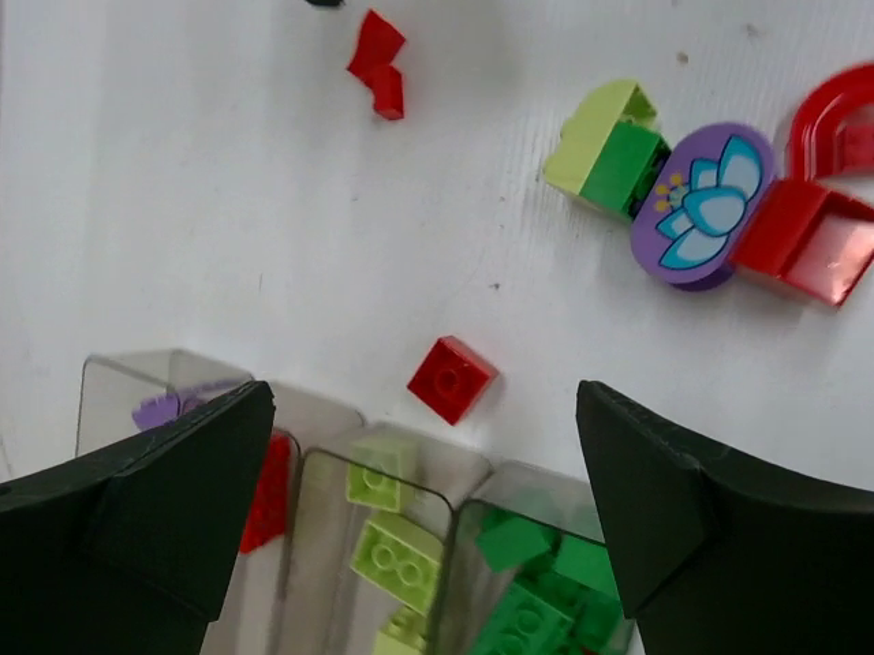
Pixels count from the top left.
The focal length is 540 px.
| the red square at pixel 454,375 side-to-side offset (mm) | right 12 |
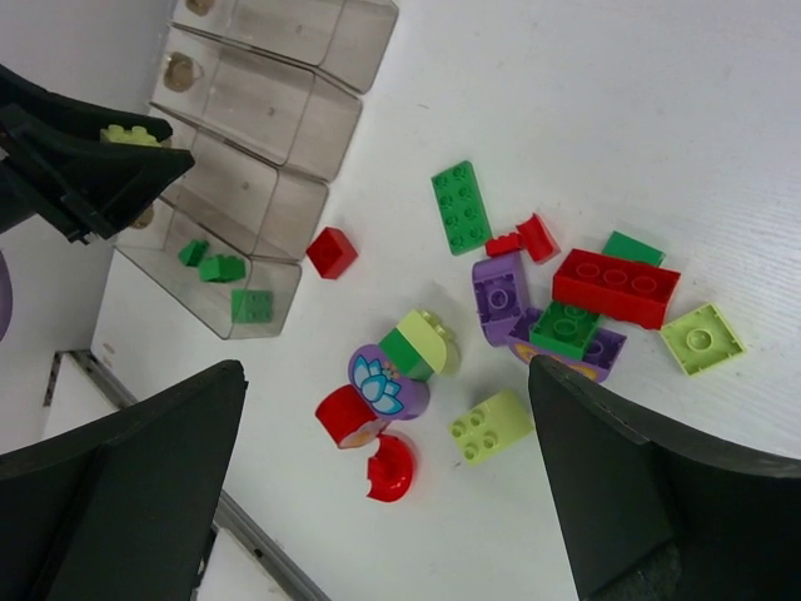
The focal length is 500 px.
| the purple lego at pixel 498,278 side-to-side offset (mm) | right 71 |
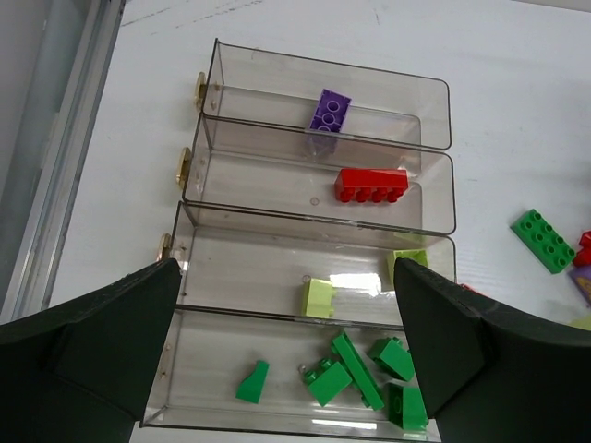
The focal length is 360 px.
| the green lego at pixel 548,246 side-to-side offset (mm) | right 261 |
